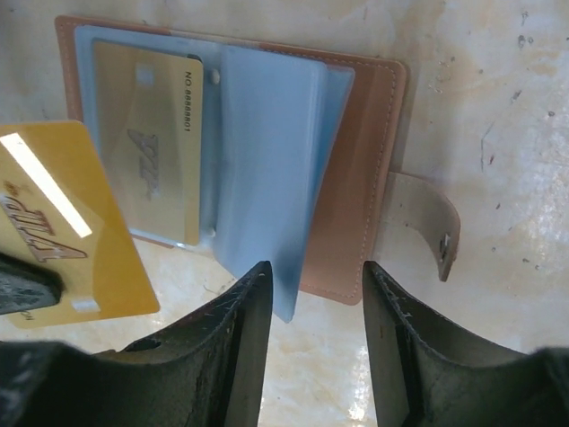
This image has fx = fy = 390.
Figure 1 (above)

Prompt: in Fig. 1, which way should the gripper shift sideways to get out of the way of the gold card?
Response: Right

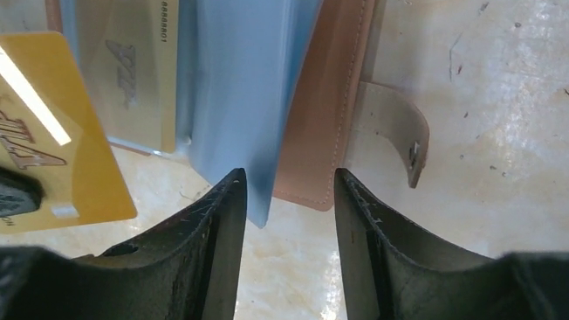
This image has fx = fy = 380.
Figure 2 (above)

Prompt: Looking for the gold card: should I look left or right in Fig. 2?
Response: Left

